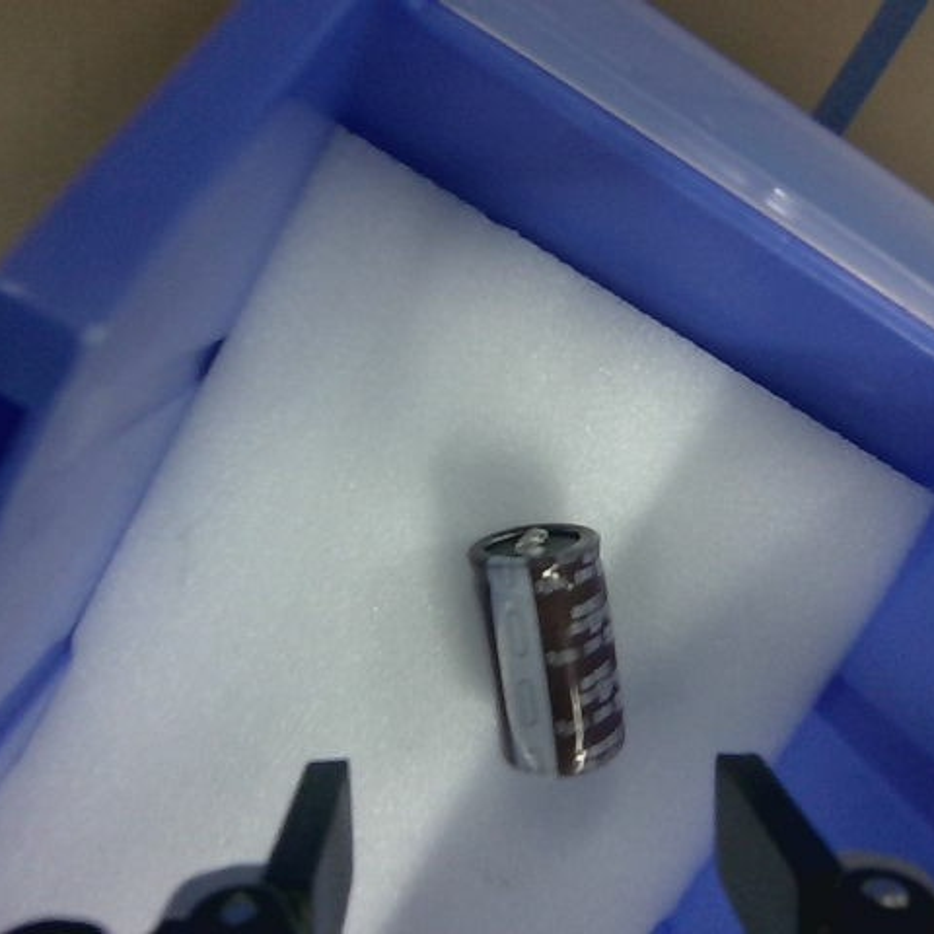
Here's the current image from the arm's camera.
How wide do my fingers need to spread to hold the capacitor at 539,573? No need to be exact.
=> 0.03 m
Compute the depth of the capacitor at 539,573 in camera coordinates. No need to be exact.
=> 0.21 m
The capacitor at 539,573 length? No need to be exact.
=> 0.06 m
